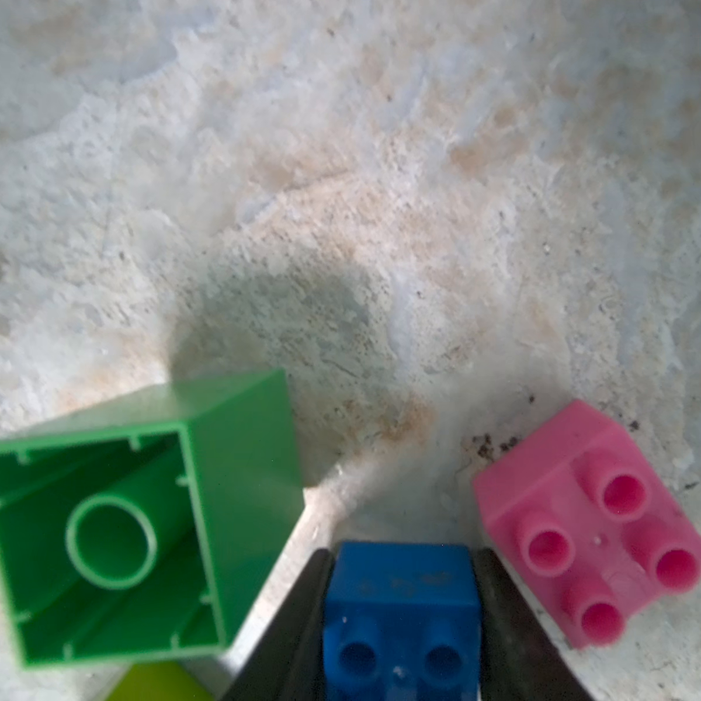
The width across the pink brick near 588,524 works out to 3.1 centimetres.
